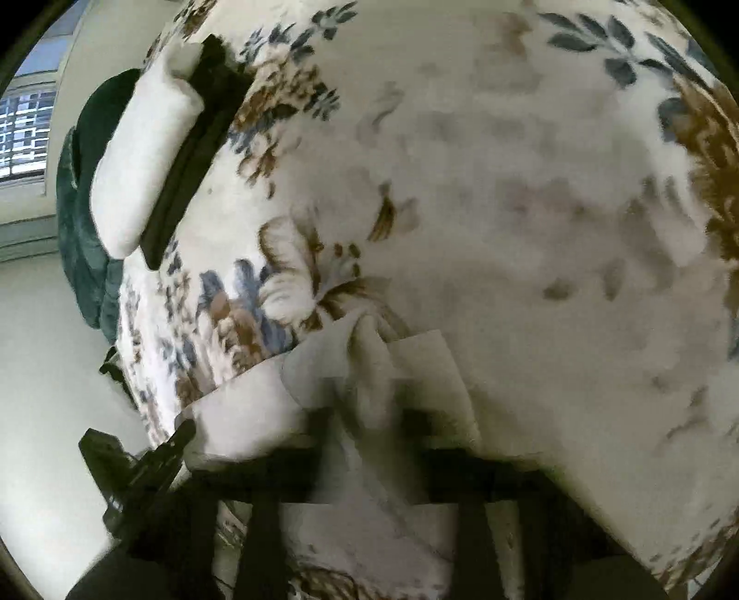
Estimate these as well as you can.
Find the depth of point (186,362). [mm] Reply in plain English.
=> Its depth is about 340 millimetres.
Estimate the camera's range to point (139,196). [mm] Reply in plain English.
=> 233 millimetres from the camera.
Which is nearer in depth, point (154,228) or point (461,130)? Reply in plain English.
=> Closer: point (461,130)
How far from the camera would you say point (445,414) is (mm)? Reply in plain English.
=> Maybe 138 millimetres.
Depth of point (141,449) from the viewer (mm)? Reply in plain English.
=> That's 1417 millimetres.
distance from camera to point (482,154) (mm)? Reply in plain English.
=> Point (482,154) sits about 108 millimetres away.
